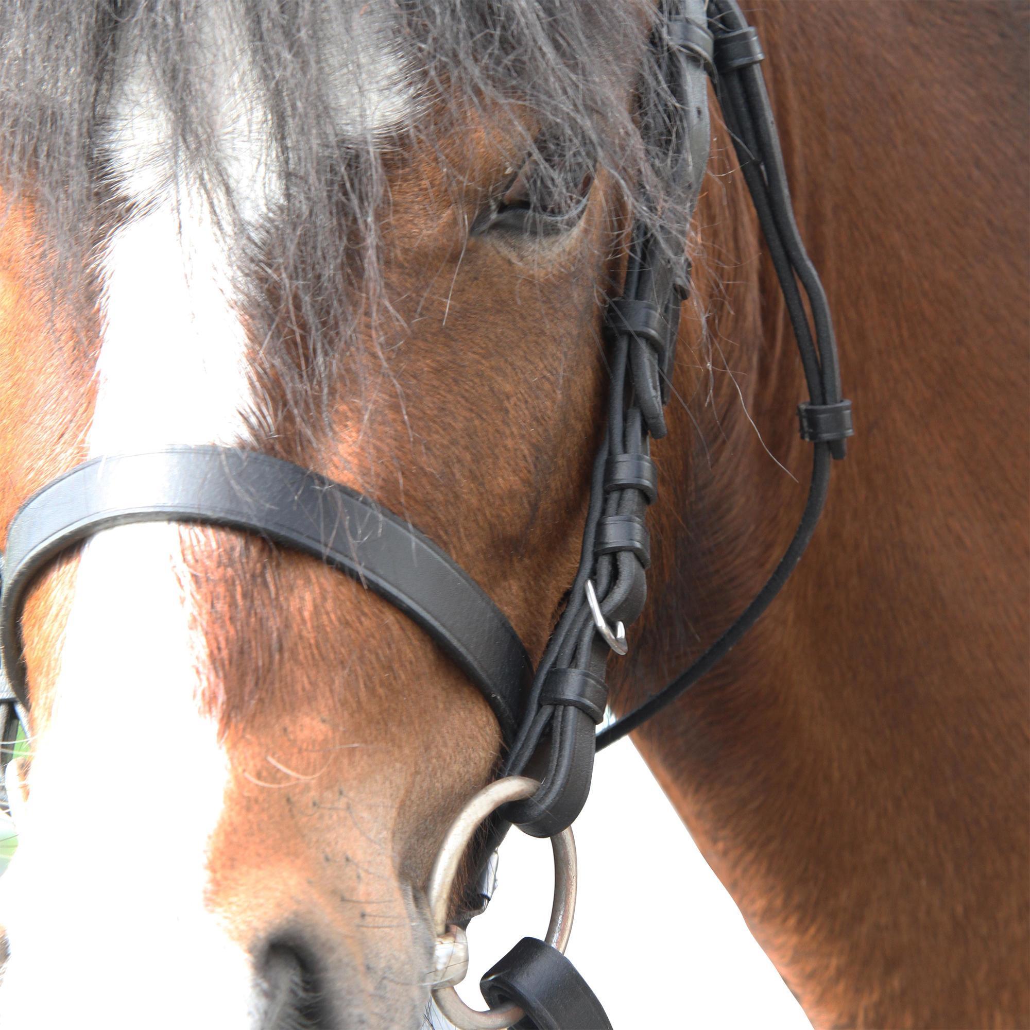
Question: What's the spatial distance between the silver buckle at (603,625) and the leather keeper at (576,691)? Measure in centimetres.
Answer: 2.3 centimetres

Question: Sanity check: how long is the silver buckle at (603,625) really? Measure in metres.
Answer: 0.025 metres

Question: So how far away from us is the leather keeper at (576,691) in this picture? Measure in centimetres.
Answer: 48.7 centimetres

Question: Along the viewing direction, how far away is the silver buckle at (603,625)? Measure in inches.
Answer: 19.5 inches

